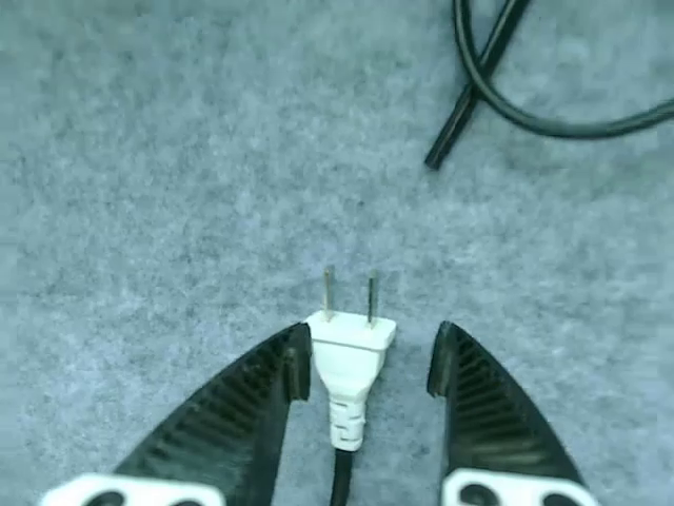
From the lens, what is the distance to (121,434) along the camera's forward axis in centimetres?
17.3

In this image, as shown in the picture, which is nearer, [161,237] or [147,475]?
[147,475]

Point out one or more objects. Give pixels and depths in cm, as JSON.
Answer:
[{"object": "white two-prong plug", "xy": [348, 351], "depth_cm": 12.7}]

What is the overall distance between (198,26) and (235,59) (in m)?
0.015

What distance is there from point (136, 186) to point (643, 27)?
14.4 centimetres

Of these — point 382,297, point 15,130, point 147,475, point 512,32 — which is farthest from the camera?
point 15,130

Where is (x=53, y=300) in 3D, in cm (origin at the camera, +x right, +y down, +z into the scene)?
(-10.7, 1.7, 17.3)

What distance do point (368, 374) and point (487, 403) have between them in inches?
1.49

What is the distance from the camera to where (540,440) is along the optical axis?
0.289ft

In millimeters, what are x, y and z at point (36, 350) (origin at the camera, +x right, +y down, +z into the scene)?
(-118, 36, 179)

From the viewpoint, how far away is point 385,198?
12.8cm

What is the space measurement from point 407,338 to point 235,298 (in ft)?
0.179

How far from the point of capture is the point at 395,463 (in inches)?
5.54

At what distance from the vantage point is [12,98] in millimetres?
163

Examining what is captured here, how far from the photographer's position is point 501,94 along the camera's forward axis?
0.377ft

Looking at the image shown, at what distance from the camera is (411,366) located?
134 mm

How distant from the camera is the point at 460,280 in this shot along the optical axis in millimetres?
126
